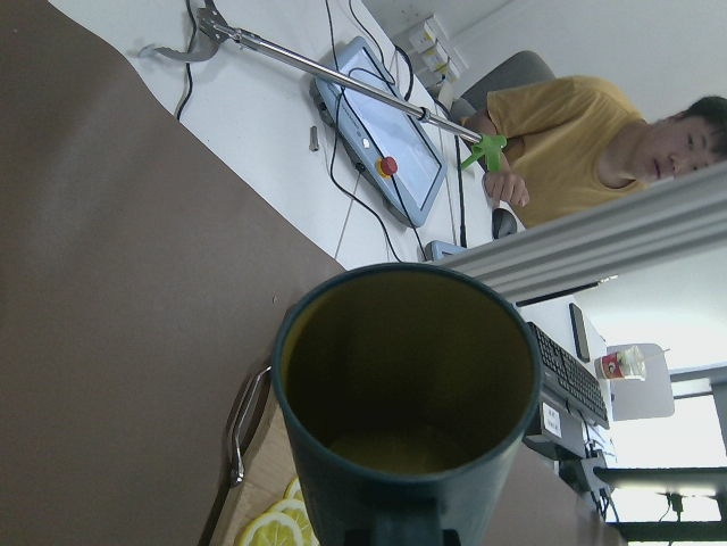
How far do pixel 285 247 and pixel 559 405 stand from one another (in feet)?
2.70

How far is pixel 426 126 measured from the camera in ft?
3.51

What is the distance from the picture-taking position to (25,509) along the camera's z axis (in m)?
0.30

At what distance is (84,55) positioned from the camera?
0.41 meters

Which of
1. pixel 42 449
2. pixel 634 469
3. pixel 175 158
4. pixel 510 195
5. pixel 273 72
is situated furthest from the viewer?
pixel 510 195

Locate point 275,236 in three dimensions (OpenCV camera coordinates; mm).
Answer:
(-87, -39, 517)

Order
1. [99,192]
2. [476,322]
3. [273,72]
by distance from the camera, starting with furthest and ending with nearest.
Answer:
[273,72], [99,192], [476,322]

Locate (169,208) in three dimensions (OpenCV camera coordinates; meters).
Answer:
(-0.158, -0.055, 0.430)

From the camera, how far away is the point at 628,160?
1.29 m

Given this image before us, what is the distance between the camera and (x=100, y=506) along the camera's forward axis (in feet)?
1.08

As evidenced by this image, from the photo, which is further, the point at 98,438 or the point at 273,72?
the point at 273,72

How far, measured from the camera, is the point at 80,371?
1.119ft

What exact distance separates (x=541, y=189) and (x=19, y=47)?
133.0 cm

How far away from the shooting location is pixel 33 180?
0.35 meters

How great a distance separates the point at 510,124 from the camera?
4.625 ft

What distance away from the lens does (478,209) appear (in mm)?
1192

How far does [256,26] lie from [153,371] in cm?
57.3

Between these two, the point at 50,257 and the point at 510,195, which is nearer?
the point at 50,257

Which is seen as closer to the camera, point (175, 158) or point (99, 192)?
point (99, 192)

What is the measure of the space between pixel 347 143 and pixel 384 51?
336 millimetres

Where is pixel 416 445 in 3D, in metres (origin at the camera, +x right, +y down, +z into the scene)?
(0.021, 0.066, 0.208)

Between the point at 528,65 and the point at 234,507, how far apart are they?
1516 millimetres

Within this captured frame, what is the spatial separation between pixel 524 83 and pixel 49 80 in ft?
4.65
